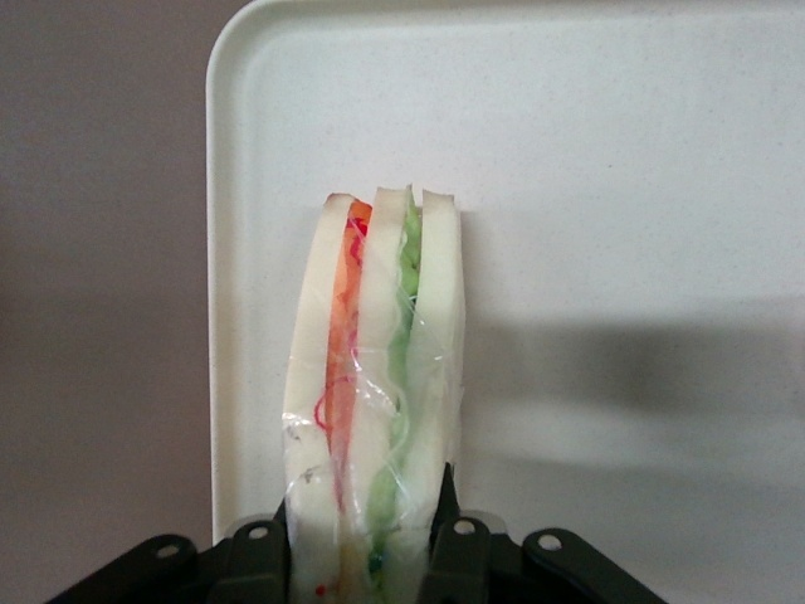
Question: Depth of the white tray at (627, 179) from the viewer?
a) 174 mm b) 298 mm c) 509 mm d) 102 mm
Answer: a) 174 mm

